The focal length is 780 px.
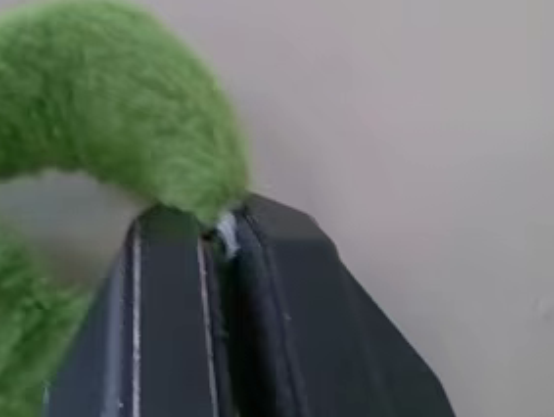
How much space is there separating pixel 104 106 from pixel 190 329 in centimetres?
4.6

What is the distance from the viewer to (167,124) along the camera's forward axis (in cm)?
9.8

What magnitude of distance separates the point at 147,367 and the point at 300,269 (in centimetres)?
1.9

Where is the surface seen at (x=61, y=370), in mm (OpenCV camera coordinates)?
(-19, 14, 66)

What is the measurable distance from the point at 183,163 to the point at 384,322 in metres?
0.03

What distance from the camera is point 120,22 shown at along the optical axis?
104mm

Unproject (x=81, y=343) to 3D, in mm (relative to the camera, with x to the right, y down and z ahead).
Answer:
(-18, 12, 68)

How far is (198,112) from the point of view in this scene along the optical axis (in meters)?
0.10

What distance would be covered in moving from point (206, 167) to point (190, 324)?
3.1 centimetres

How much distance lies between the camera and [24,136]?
0.11 m

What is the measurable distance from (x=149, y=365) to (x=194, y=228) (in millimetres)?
25

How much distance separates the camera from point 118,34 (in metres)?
0.10

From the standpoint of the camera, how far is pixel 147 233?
0.08 metres

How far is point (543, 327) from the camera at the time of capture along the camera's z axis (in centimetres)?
13.1

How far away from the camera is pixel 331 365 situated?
66mm

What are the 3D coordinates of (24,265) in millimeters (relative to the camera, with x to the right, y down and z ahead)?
(-33, 7, 97)

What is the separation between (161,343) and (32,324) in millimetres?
34

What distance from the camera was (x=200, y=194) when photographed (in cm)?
9.3
